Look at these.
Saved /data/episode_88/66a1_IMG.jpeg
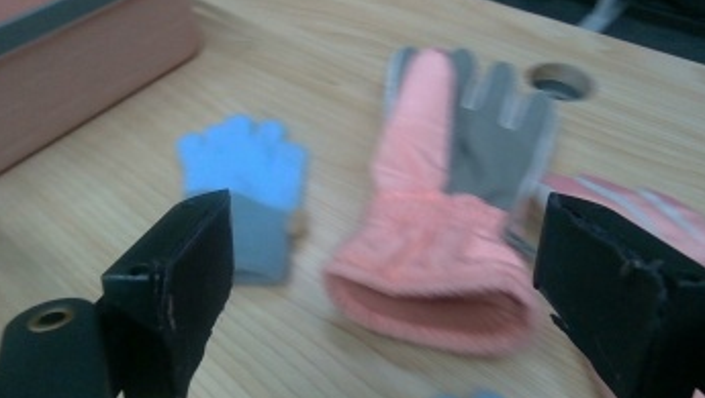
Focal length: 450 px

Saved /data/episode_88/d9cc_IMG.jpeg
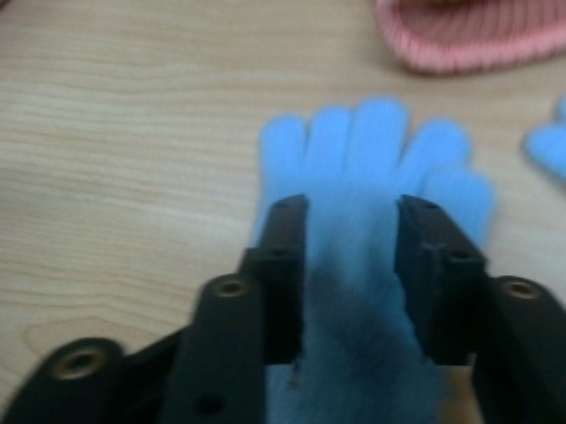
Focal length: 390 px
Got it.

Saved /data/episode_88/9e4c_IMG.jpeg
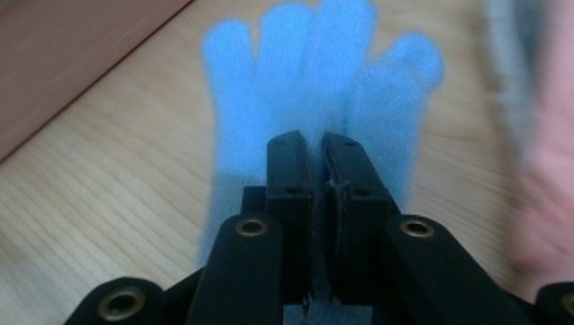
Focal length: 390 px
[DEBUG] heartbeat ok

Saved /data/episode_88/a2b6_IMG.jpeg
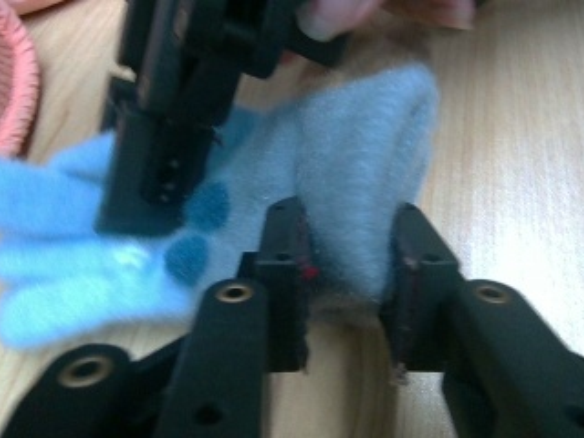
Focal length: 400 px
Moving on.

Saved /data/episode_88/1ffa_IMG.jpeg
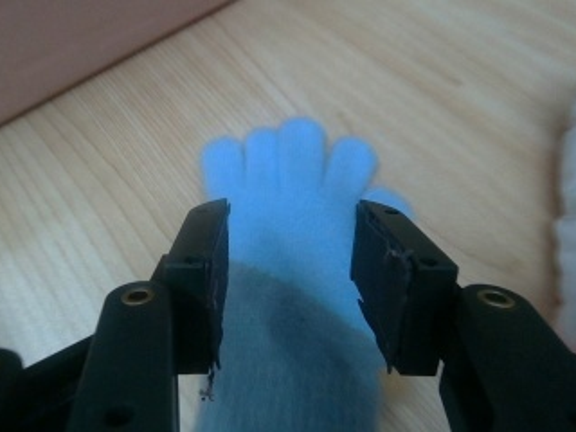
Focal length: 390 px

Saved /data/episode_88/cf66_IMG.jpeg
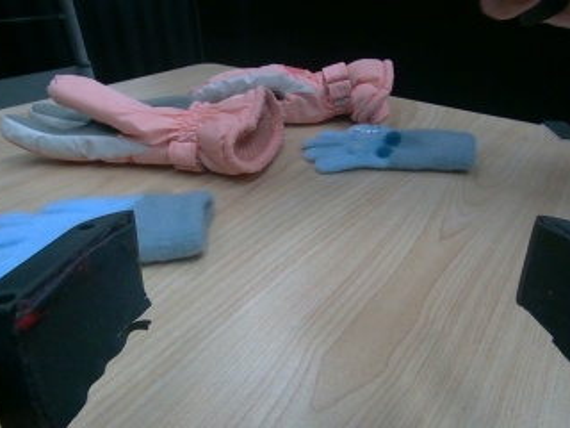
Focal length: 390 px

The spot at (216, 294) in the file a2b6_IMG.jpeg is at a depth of 6.9 cm.
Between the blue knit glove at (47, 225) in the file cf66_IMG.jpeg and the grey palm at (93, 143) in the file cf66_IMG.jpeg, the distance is 8.8 cm.
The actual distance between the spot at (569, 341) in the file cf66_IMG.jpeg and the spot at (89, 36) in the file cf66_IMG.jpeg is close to 111.7 cm.
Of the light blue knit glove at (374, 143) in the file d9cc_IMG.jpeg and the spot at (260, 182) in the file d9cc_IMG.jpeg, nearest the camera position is the light blue knit glove at (374, 143) in the file d9cc_IMG.jpeg.
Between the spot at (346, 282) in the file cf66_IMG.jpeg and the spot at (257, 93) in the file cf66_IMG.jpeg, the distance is 17.1 cm.
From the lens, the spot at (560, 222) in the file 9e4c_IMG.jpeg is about 13.9 cm away.
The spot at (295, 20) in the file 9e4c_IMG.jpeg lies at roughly 11.9 cm from the camera.
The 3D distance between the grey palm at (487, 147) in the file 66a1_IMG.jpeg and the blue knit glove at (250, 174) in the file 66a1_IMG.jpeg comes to 14.7 cm.
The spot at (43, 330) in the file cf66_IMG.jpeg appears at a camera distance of 6.2 cm.
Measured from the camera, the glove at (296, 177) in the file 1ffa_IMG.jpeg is 16.3 cm away.
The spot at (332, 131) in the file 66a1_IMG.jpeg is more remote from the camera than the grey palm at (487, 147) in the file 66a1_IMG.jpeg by 6.1 cm.
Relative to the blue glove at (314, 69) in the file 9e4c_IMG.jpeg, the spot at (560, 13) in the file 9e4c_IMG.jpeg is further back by 4.8 cm.
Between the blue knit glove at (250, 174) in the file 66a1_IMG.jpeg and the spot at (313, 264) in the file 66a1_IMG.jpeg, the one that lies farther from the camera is the blue knit glove at (250, 174) in the file 66a1_IMG.jpeg.
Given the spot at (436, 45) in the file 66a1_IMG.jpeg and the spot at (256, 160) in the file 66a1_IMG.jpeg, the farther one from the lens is the spot at (436, 45) in the file 66a1_IMG.jpeg.
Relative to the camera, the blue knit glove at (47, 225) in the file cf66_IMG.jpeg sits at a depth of 22.3 cm.
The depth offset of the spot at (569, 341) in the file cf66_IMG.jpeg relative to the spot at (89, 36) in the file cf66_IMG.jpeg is -87.2 cm.
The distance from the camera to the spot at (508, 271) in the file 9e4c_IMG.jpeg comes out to 16.3 cm.
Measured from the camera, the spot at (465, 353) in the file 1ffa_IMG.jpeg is 6.2 cm away.
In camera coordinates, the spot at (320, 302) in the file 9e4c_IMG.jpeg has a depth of 8.3 cm.
